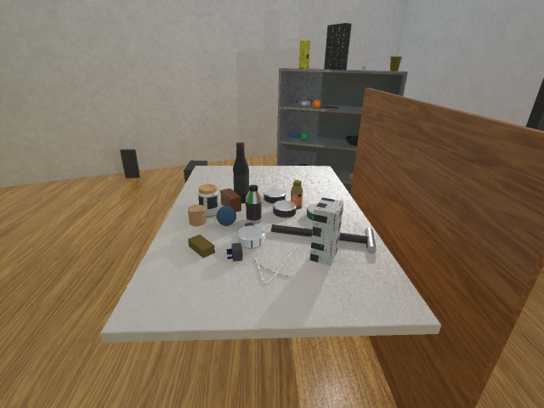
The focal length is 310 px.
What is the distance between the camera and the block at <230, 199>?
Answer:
109.6 cm
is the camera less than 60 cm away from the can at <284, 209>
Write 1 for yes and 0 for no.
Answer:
0
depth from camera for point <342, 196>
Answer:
127.7 cm
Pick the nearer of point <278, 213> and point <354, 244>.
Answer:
point <354, 244>
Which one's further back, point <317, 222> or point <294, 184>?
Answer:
point <294, 184>
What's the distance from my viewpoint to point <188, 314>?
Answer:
67.2 cm
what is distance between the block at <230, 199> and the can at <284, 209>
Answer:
19.5 cm
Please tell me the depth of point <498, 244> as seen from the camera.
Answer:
67.7 cm
